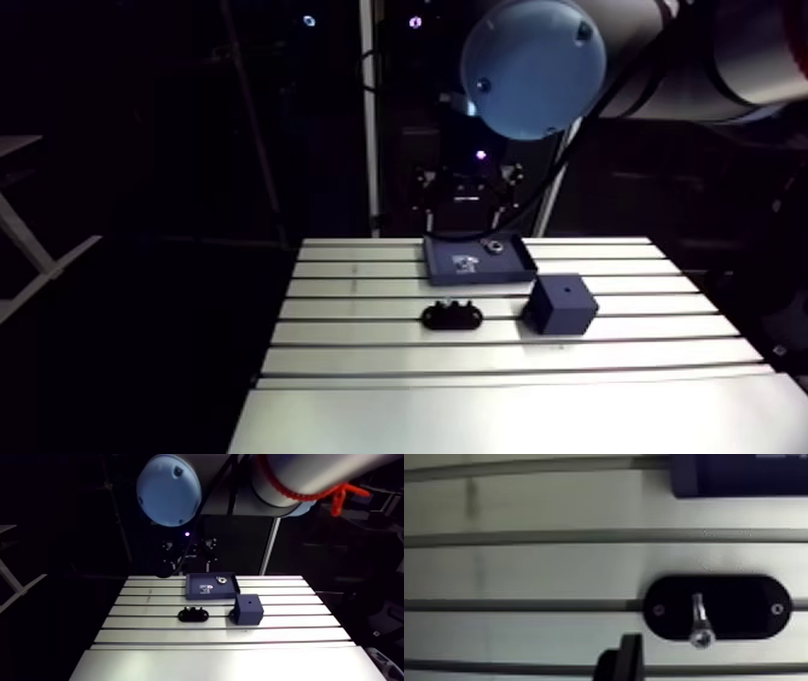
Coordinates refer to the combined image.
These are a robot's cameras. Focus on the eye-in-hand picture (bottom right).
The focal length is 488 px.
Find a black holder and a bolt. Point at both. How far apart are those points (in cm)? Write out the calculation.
Black holder: at (741, 604), depth ≈ 33.2 cm
Bolt: at (700, 619), depth ≈ 30.2 cm
Gap in the image plane ≈ 3.0 cm
Depth gap = 33.2 − 30.2 = 3.0 cm
Distance = √(gap in the image plane² + depth gap²) = √(3.0² + 3.0²) = 4.2 cm
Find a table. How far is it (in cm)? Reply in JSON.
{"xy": [498, 511], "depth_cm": 32.4}
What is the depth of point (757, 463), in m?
0.315
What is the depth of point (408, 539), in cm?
33.1
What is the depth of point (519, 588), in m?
0.338
